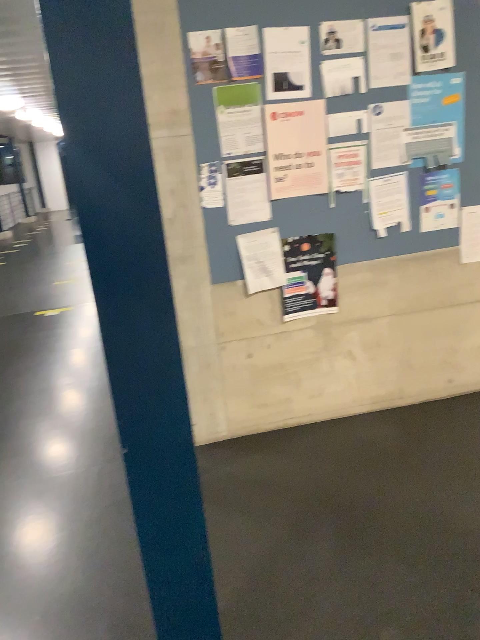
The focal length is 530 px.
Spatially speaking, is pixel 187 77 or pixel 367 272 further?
pixel 367 272

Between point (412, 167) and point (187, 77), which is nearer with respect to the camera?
point (187, 77)

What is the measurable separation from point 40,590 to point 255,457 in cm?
110

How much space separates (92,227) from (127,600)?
1413 millimetres

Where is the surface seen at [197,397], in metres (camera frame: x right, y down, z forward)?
(-0.21, 0.44, 2.74)

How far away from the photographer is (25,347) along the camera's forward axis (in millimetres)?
4621

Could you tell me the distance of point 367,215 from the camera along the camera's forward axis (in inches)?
104

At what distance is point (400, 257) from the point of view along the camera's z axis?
2748 millimetres

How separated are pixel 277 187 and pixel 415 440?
4.61ft

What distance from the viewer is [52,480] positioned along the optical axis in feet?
8.61

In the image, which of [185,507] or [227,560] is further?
[227,560]

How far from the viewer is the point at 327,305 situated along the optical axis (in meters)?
2.74

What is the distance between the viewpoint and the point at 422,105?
255cm

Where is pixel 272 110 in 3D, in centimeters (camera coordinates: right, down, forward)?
(15, -93, 243)

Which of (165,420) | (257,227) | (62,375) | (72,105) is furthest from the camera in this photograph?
(62,375)

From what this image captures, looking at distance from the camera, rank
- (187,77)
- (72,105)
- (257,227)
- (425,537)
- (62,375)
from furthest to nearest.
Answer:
(62,375)
(257,227)
(187,77)
(425,537)
(72,105)

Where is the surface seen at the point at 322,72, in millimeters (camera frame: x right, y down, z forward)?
(380, -1093, 2420)

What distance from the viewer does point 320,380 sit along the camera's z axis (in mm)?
2859

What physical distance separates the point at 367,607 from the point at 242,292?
1452 mm

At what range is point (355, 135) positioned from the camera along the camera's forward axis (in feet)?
8.30

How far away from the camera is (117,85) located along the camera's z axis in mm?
980

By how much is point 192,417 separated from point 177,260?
0.86m

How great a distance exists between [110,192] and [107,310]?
0.78 feet
